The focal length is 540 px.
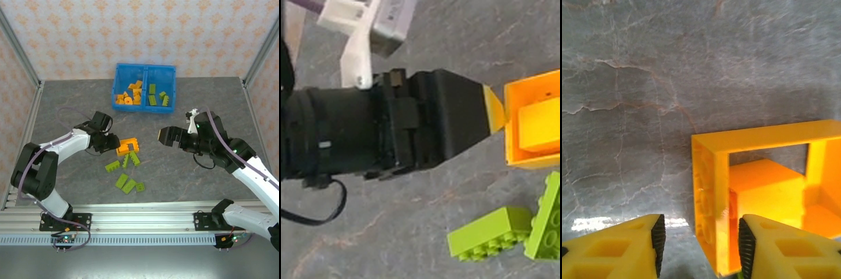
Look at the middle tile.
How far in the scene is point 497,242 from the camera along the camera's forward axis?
0.402m

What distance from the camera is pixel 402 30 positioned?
1.204 feet

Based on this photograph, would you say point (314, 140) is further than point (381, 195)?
No

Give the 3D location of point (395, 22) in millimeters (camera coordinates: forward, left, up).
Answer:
(366, 16, 78)

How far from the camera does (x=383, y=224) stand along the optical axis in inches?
21.57

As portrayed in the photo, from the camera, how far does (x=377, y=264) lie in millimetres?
543

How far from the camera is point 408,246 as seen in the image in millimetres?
513

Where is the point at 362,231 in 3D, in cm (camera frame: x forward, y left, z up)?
(57.1, 5.8, -9.5)

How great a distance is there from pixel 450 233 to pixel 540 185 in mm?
104

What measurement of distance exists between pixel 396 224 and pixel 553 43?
0.233 metres

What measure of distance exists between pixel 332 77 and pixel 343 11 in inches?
11.47

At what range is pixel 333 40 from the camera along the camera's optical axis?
69.4 cm

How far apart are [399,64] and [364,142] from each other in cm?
25.2

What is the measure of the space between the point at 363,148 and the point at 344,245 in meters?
0.273

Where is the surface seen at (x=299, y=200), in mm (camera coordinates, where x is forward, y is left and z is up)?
(679, 142, -73)

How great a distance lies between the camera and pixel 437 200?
49.5 centimetres

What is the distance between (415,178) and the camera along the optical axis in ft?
1.717

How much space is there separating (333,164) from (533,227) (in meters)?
0.159

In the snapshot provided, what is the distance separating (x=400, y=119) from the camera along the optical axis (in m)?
0.329
